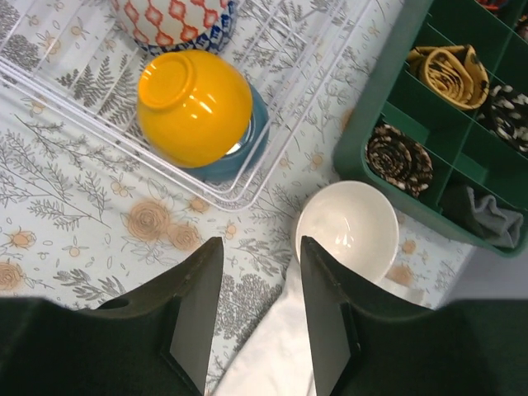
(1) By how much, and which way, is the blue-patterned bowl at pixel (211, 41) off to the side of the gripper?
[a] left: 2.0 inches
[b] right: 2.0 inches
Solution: [a] left: 2.0 inches
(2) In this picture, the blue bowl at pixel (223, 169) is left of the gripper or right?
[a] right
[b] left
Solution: [b] left
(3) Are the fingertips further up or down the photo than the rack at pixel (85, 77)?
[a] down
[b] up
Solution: [a] down
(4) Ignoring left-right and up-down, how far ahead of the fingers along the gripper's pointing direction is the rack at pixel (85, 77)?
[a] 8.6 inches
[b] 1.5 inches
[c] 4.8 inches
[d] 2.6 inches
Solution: [a] 8.6 inches
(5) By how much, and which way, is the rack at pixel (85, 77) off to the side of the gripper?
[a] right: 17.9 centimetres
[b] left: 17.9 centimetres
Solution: [b] left: 17.9 centimetres
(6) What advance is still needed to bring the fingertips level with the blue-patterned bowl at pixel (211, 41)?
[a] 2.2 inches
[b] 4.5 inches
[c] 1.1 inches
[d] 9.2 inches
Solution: [d] 9.2 inches
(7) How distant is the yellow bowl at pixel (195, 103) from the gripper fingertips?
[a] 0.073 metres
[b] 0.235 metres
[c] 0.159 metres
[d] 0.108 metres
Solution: [c] 0.159 metres
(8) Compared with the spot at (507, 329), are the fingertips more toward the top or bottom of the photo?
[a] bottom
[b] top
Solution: [b] top
